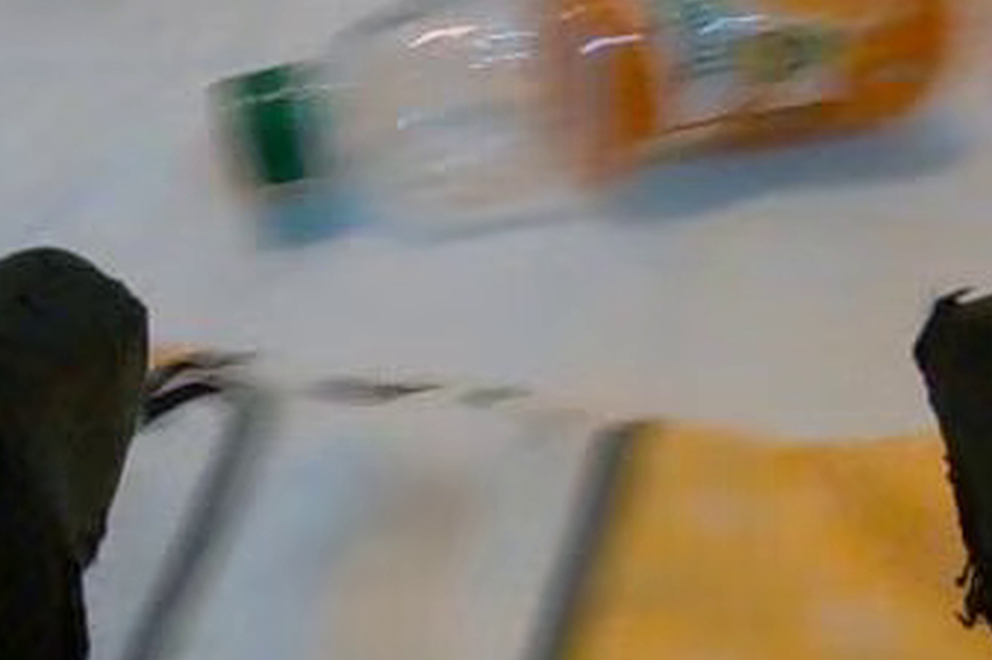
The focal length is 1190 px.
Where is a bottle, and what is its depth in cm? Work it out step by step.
Position in the image: (493, 98)
Endpoints: (232, 150), (945, 7)
Size in the image = √((945 - 232)² + (150 - 7)²) = 727 px
Real size ≈ 17.5 cm
Distance from the camera = focal length × real size / size in the image = 1190 × 17.5 / 727 = 28.6 cm
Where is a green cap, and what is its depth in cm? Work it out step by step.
Position in the image: (272, 107)
Endpoints: (264, 72), (292, 184)
Size in the image = √((292 - 264)² + (184 - 72)²) = 115 px
Real size ≈ 2.7 cm
Distance from the camera = focal length × real size / size in the image = 1190 × 2.7 / 115 = 27.9 cm
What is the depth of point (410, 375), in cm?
25.9
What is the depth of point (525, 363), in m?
0.260
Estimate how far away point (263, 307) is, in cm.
27.9
